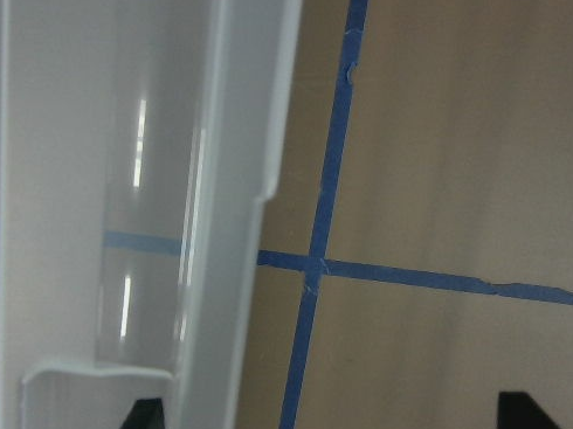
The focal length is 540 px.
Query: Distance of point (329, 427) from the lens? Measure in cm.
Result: around 36.0cm
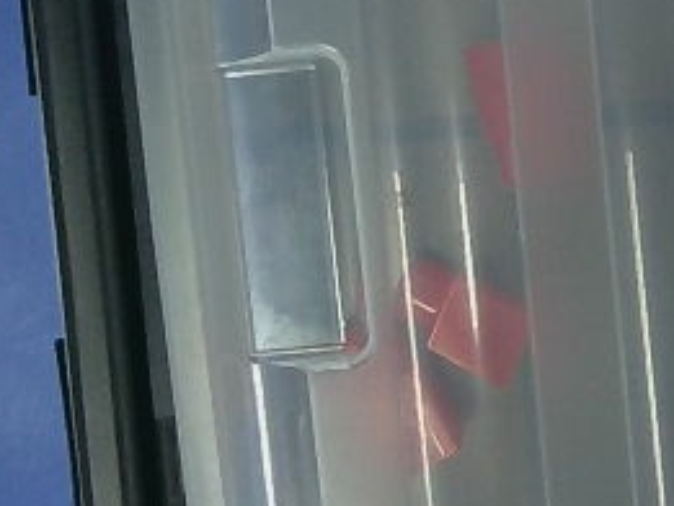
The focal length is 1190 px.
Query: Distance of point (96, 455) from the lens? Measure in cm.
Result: around 33.6cm
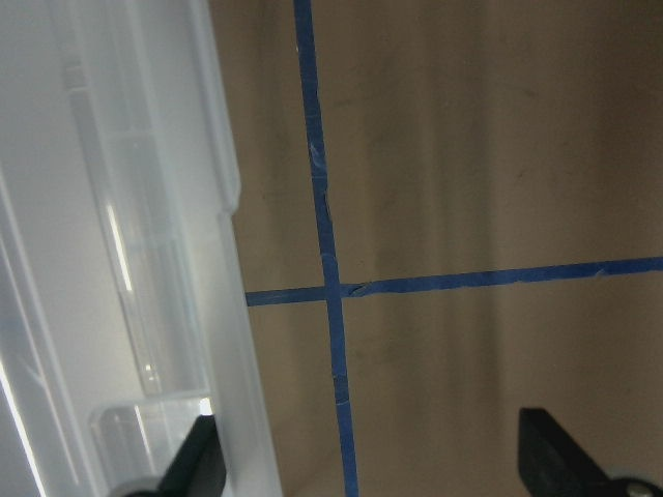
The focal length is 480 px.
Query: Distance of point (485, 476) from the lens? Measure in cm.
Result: around 35.6cm
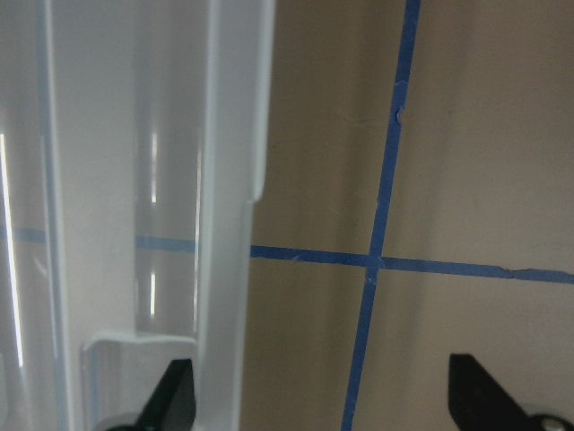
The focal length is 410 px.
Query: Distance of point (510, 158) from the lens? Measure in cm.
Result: around 31.3cm
